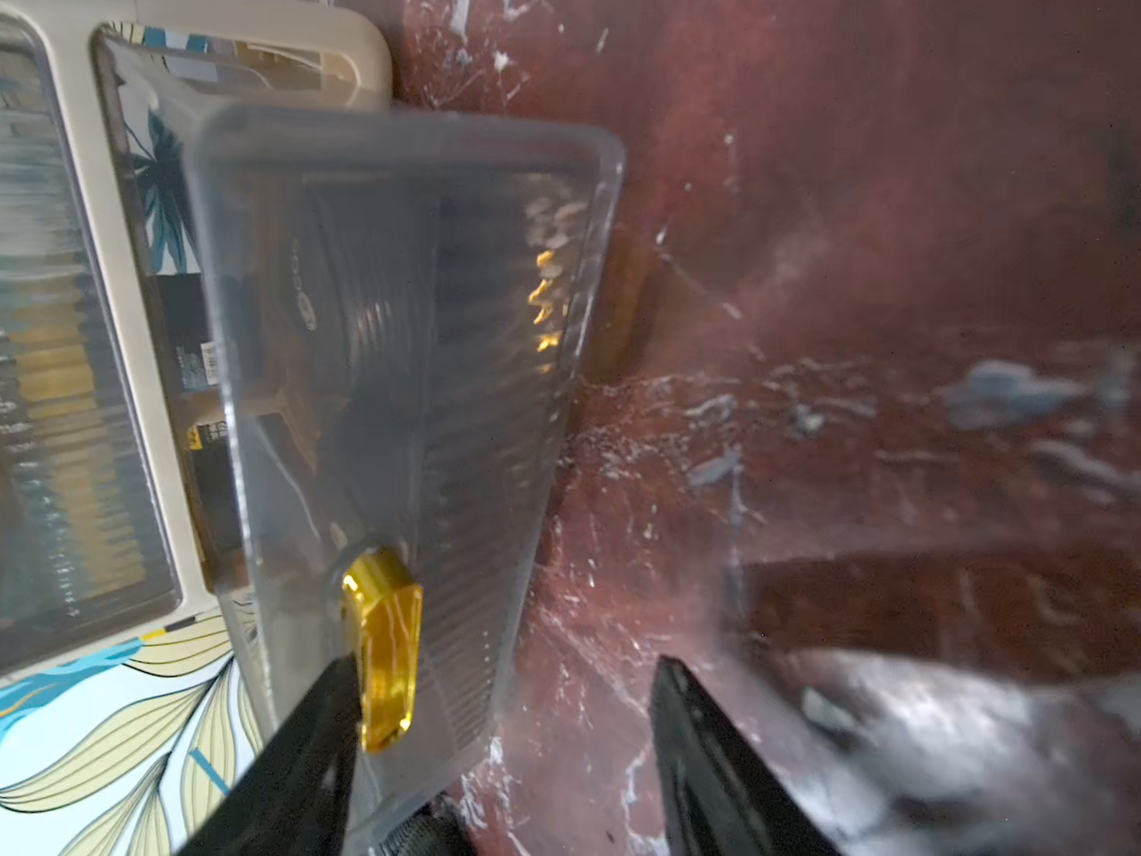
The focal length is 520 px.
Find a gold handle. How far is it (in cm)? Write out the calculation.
Pixel: (383, 596)
Opposite edges: (355, 653), (418, 645)
Apparent span = sqrt((418 - 355)^2 + (653 - 645)^2) = 64 px
Actual span ≈ 1.2 cm
Distance = focal length * actual span / apparent span = 520 * 1.2 / 64 = 9.8 cm
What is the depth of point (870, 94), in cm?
6.5
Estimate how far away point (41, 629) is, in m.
0.19
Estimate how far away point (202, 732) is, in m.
0.69
